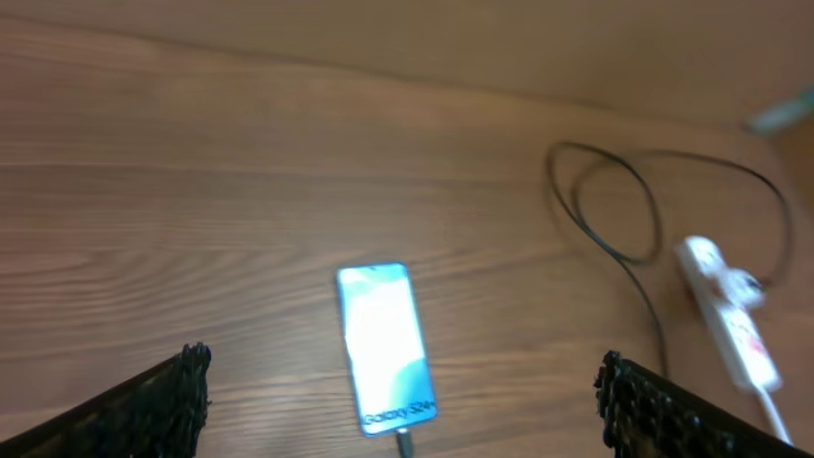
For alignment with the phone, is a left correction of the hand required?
Yep.
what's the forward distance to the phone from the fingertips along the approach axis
22.7 cm.
